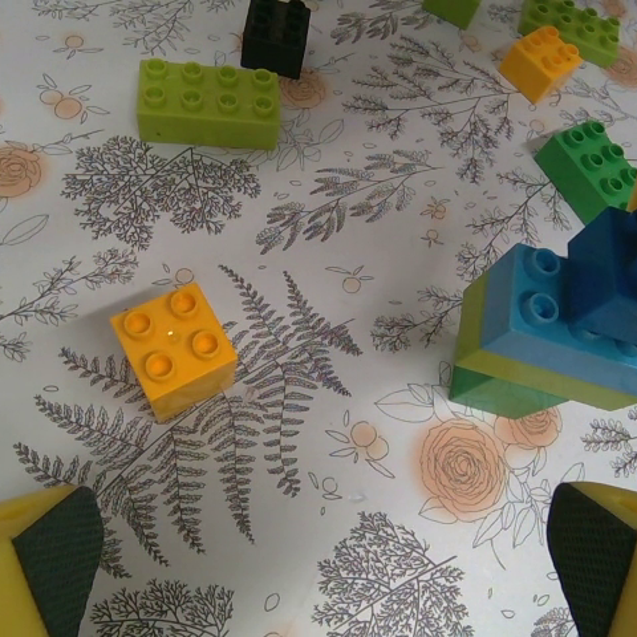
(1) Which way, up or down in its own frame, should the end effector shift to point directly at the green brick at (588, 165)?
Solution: Go up.
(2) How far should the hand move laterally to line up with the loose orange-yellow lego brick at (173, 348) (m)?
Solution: 0.048 meters to the left.
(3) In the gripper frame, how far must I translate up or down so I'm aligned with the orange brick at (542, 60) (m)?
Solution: Move the gripper 0.077 meters up.
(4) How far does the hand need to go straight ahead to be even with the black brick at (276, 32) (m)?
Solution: 0.228 meters along the approach axis.
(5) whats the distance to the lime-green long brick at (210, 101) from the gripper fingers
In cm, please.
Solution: 20.1 centimeters from the fingertips.
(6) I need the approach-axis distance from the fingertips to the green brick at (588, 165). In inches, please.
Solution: Around 8.0 inches forward.
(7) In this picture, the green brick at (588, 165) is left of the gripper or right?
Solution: Right, that's it.
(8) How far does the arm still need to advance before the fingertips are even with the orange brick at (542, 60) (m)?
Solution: Roughly 0.256 meters ahead of the tips.
